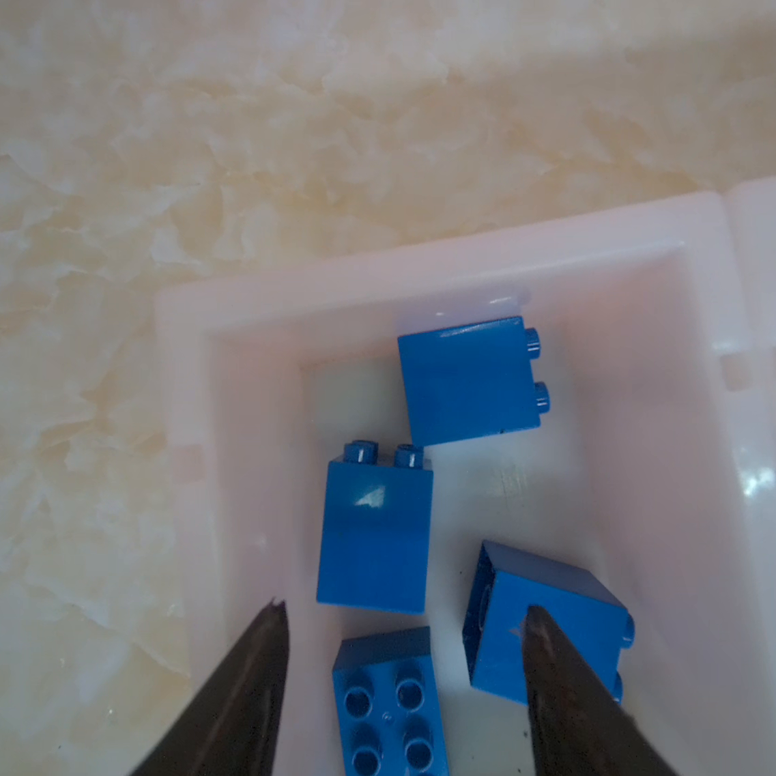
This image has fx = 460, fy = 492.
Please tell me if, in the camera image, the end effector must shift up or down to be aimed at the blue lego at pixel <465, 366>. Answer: Up
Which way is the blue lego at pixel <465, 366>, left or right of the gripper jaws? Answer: Right
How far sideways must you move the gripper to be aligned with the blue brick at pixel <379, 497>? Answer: 0.8 cm to the left
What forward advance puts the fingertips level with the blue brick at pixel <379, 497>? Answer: 4.2 cm
